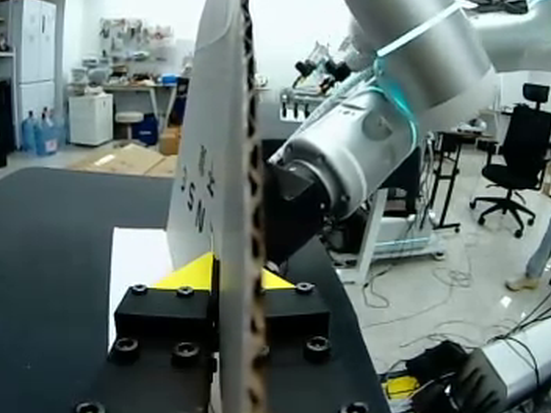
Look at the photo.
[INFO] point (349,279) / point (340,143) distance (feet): 4.9
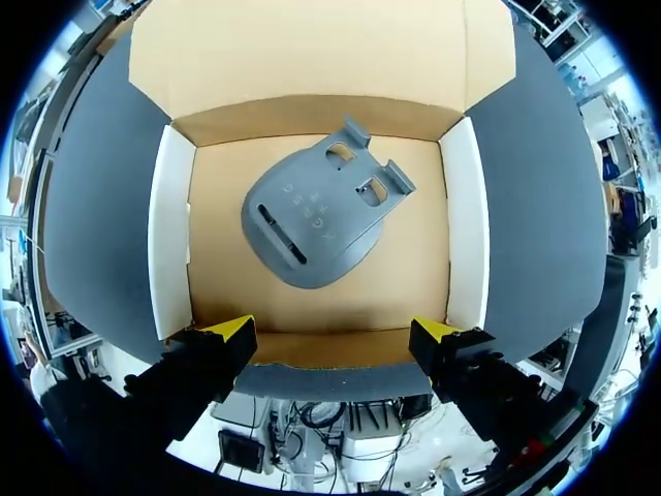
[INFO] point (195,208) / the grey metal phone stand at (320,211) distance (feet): 0.3
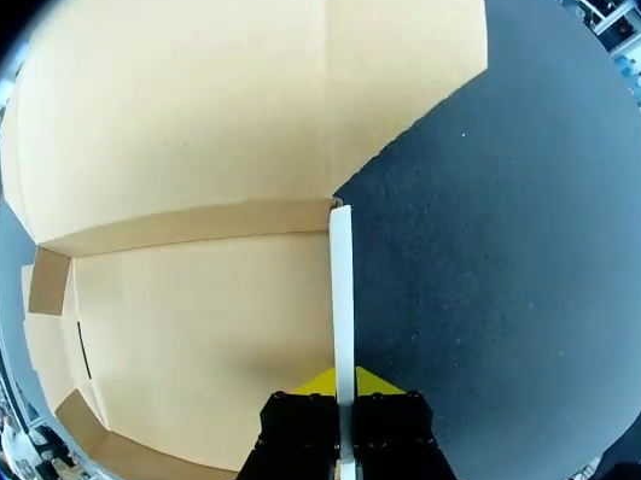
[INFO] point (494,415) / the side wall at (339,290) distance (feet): 0.4
